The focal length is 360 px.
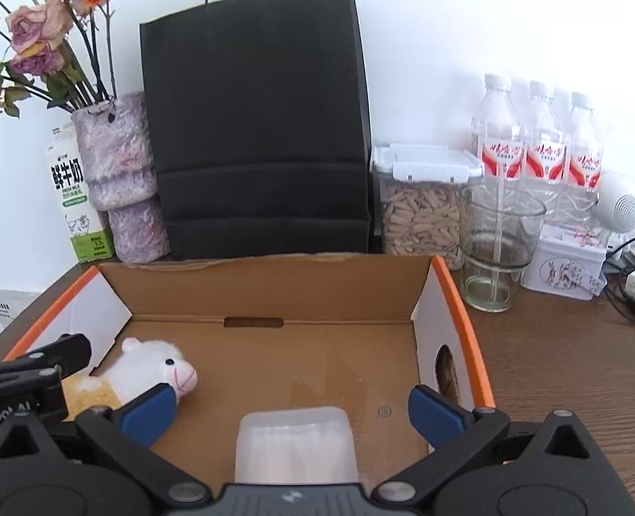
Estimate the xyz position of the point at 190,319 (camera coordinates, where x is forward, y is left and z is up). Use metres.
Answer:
(0.335, 0.126, -0.060)

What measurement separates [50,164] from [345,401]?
53.4cm

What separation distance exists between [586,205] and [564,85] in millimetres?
160

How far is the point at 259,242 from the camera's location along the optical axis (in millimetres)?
415

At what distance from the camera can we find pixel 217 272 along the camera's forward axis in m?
0.307

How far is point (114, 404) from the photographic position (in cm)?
18.2

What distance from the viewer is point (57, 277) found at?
696 mm

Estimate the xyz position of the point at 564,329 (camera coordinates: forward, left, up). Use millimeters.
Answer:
(286, -246, -61)

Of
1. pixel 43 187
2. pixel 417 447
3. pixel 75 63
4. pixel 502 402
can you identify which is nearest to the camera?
pixel 417 447

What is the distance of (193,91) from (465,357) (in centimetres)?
36.5

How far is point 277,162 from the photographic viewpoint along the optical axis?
368 millimetres

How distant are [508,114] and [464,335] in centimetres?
30.2

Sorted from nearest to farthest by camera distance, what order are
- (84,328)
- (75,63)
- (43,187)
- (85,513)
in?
(85,513)
(84,328)
(75,63)
(43,187)

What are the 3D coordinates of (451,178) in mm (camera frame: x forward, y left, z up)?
(331, -132, 81)

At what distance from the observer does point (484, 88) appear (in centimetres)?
38.0

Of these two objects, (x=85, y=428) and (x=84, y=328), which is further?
(x=84, y=328)

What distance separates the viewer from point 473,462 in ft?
0.208

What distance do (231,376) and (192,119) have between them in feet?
0.914

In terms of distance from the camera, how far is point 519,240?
282 mm

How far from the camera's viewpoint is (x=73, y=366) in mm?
143

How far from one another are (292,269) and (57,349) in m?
0.197

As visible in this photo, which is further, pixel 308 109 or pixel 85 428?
pixel 308 109

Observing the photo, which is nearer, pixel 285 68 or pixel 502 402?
pixel 502 402
